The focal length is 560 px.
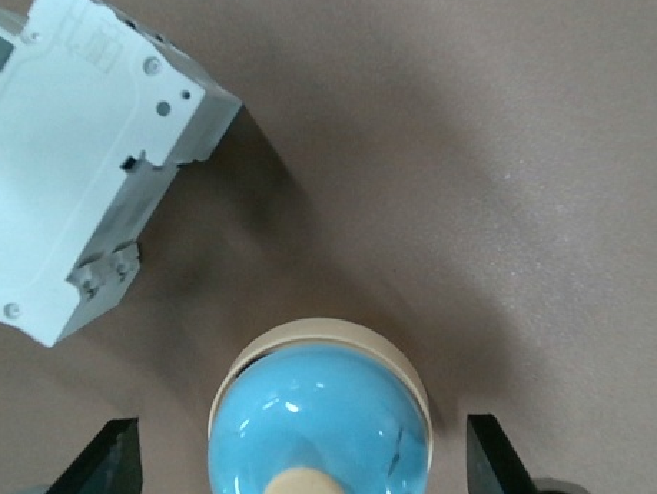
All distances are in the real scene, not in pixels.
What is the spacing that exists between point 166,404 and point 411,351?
0.076 meters

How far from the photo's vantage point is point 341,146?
0.153 m

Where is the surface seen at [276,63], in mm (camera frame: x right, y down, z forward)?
(-14, -50, 150)

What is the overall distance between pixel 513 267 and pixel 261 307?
73mm

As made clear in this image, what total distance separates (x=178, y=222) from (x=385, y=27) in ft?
0.261

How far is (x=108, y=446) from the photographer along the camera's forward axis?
0.134 meters

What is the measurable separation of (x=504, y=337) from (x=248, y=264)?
7.7 centimetres

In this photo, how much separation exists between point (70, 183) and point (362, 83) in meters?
0.078

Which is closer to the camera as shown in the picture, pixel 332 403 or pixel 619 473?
pixel 332 403

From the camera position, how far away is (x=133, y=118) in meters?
0.122

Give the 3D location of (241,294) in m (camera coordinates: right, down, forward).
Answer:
(-0.026, 0.014, 0.164)

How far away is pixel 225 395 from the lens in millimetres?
151

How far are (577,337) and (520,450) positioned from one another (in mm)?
38

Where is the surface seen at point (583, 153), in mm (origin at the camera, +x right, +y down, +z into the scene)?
(69, -25, 148)

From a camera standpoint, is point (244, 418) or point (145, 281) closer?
point (244, 418)

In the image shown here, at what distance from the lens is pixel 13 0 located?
0.501 feet

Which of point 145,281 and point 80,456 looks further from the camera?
point 145,281

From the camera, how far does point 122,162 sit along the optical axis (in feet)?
0.407

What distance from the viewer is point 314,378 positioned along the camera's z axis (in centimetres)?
13.9

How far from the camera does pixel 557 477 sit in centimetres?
16.6

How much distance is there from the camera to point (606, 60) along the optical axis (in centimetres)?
14.3
